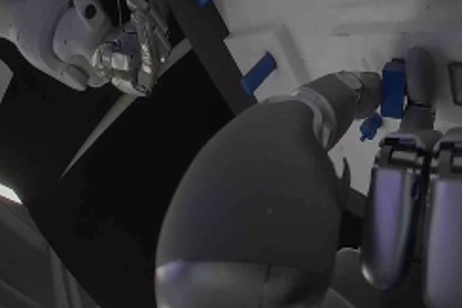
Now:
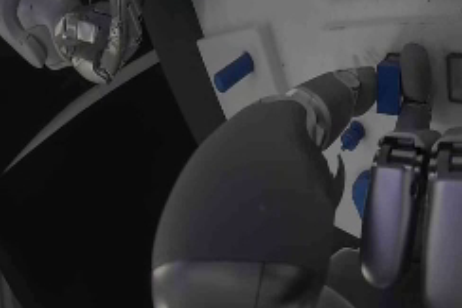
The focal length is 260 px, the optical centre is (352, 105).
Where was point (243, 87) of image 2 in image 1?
[270, 84]
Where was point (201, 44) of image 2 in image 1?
[228, 42]
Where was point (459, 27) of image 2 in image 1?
[459, 34]
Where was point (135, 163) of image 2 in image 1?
[183, 144]
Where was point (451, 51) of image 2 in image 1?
[451, 60]
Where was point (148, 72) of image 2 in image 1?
[187, 57]
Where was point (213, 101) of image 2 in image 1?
[247, 87]
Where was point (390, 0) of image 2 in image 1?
[392, 7]
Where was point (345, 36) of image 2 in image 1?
[352, 42]
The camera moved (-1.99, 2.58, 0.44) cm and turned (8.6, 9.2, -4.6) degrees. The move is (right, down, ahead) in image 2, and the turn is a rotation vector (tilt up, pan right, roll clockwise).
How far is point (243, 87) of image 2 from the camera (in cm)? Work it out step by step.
Same point in image 1: (270, 84)
Lens distortion: too large to triangulate
Depth ≈ 26.3 cm
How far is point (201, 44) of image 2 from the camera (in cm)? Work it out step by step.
Same point in image 1: (228, 42)
Lens distortion: too large to triangulate
Depth ≈ 28.7 cm
